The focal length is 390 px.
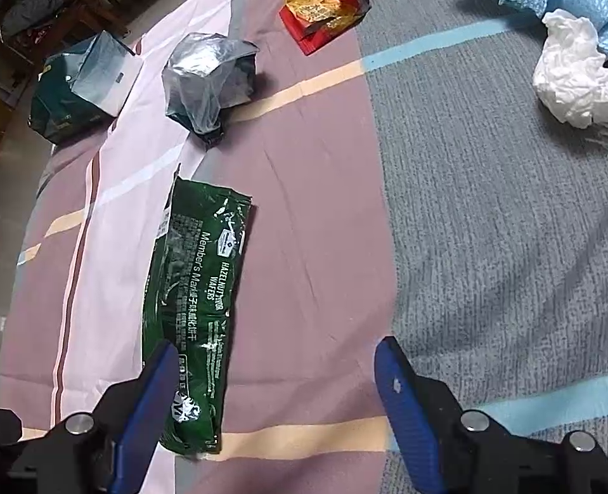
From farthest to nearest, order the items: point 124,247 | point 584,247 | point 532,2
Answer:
point 124,247 > point 532,2 > point 584,247

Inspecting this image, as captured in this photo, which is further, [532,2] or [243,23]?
[243,23]

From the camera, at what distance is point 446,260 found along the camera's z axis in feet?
0.503

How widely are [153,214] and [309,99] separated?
0.443ft

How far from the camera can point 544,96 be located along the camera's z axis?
0.441 feet

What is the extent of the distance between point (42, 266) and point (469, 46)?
1.351 feet

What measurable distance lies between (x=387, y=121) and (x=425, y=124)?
21 millimetres

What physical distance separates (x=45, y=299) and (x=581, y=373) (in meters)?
0.399

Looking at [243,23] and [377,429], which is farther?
[243,23]

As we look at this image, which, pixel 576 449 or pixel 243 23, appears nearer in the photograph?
pixel 576 449

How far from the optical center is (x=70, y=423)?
68mm

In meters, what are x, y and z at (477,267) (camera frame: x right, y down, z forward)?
(0.069, 0.008, 0.145)

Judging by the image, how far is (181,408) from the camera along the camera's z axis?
173 mm

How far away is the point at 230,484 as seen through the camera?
14.6 cm

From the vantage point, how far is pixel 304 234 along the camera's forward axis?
0.194 m

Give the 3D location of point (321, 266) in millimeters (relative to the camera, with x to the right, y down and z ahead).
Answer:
(8, 9, 183)

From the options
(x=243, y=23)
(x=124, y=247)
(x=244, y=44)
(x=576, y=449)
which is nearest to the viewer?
(x=576, y=449)

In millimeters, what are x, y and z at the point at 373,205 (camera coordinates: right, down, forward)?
(33, -19, 182)

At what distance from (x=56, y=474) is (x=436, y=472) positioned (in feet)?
0.246

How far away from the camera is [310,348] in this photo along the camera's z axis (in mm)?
169

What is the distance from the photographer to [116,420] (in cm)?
7.5

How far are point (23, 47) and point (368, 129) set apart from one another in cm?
298.1

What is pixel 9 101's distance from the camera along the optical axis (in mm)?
3312
